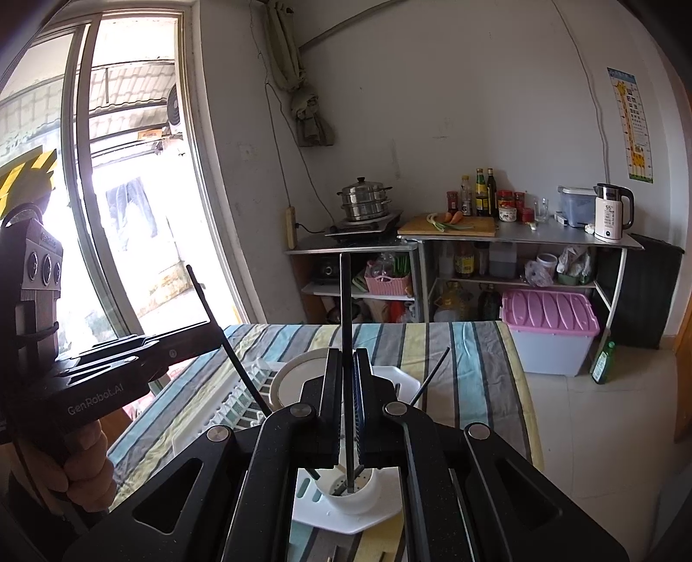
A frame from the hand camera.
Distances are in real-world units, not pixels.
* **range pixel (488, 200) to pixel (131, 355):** 151 cm.
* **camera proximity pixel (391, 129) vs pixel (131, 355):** Pixel (131, 355).
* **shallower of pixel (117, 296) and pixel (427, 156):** Pixel (117, 296).
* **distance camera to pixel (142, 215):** 203 cm.
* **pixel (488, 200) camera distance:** 122 cm.
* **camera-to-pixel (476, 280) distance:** 134 cm.
